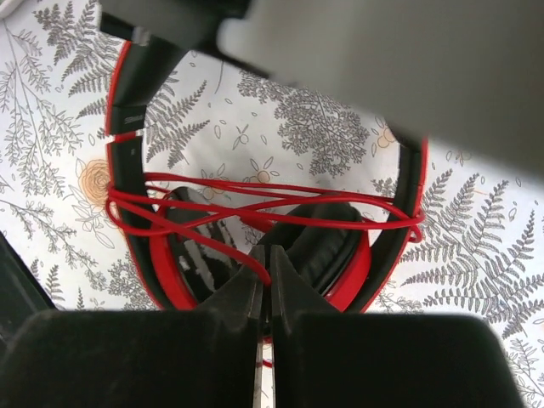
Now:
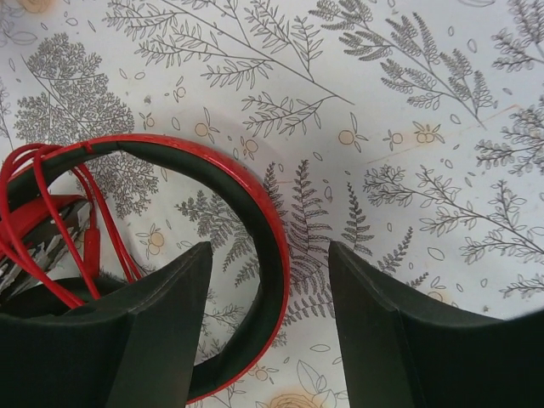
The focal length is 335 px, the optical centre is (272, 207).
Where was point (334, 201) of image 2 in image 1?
[514, 221]
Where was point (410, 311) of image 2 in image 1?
on the gripper
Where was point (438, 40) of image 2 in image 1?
out of view
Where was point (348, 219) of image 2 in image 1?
[519, 239]
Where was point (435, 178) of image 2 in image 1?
out of view
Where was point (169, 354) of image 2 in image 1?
on the gripper
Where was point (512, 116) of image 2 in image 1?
out of view
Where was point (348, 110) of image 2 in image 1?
out of view
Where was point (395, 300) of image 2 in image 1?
on the gripper
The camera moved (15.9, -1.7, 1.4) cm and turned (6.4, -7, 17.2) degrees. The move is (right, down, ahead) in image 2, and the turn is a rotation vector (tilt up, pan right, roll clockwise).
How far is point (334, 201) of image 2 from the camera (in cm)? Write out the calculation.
Same point in image 1: (514, 221)
Lens distortion: small
With the camera's turn undone = (514, 221) rotated by (-6.4, 7, -17.2) degrees = (580, 175)
Shift in x = 580 - 334 = 246 px
Pixels from centre = 580 - 272 = 308 px
Depth = (focal length × move right - pixels from centre × move ahead) / shift = (335 × 15.9 - 308 × 1.4) / 246 = (5326.5 - 431.2) / 246 = 4895.3 / 246 = 19.9 cm
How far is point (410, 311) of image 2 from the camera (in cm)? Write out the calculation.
Same point in image 1: it moves with the camera, so can't triangulate
Estimated depth ≈ 7.3 cm
